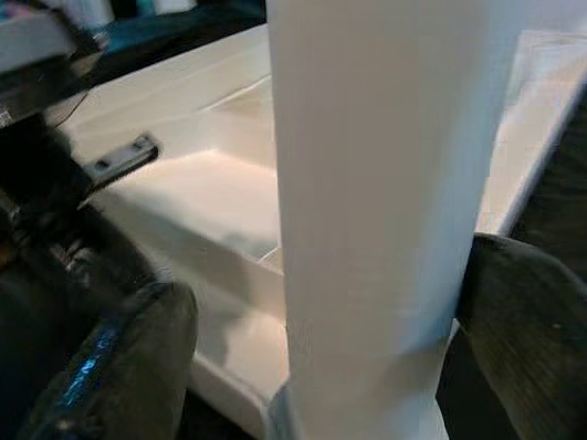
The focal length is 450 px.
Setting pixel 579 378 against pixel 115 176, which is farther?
pixel 115 176

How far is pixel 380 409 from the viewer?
0.091 m

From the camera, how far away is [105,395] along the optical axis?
0.062 metres

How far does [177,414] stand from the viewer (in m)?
0.079

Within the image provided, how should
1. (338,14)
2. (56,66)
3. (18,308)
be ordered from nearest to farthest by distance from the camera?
1. (338,14)
2. (56,66)
3. (18,308)

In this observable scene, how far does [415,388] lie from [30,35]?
0.444ft

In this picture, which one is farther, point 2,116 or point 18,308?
point 18,308

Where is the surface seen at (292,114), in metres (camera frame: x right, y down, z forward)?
(0.000, -0.016, 0.068)

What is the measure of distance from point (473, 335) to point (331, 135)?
4.5 cm

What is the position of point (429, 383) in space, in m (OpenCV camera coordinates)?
(0.029, 0.035, 0.096)

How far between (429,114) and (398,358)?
47 mm

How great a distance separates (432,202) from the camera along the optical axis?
7.2 centimetres

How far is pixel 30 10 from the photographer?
0.126 m

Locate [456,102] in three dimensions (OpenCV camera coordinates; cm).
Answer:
(2.3, -1.7, 6.5)

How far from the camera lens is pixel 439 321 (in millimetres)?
87

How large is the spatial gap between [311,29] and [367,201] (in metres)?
0.027

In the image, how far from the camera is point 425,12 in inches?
2.37

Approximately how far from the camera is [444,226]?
7.6cm

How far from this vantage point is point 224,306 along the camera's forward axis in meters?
0.222

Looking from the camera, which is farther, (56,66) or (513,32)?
(56,66)

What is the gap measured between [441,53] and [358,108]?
0.013 meters

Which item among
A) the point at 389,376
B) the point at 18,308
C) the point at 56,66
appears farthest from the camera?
the point at 18,308
